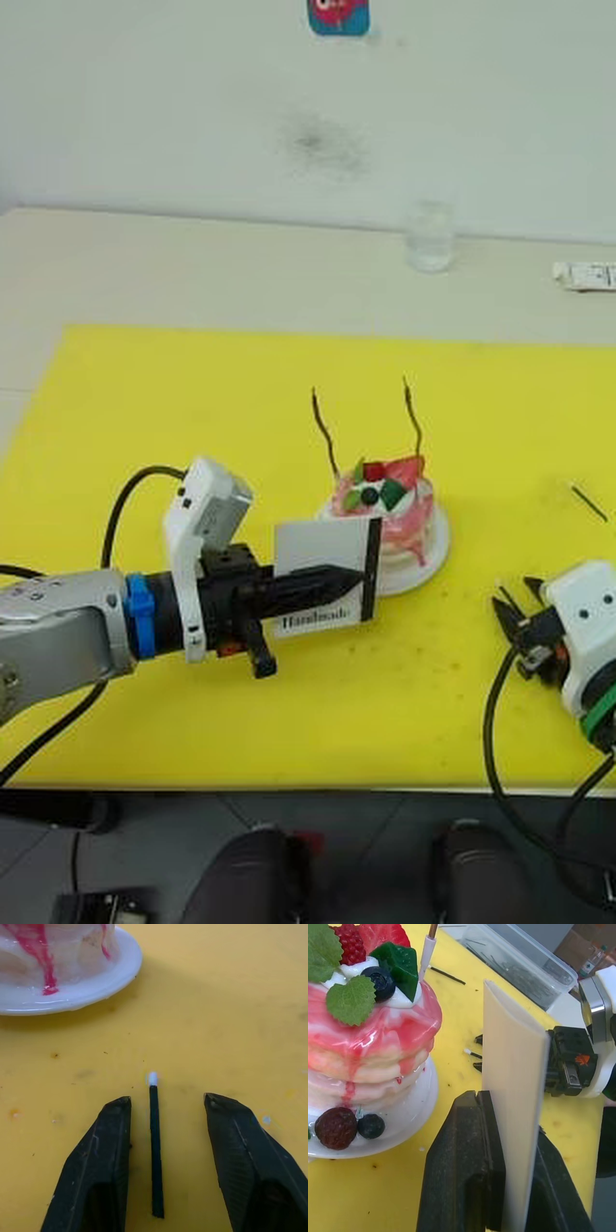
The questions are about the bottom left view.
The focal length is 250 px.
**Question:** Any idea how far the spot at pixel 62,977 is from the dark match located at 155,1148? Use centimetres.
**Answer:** 9.6 centimetres.

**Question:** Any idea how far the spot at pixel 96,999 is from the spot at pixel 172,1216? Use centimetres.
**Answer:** 10.4 centimetres.

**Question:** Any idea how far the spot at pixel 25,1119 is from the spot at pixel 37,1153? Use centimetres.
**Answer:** 1.6 centimetres.

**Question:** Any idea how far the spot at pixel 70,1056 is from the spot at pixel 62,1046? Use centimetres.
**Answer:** 0.8 centimetres.

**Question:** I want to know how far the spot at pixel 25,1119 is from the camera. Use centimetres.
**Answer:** 9.6 centimetres.

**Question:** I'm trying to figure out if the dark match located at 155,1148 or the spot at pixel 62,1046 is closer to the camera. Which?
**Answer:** The dark match located at 155,1148.

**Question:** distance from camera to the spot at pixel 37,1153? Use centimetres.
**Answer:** 8.9 centimetres.

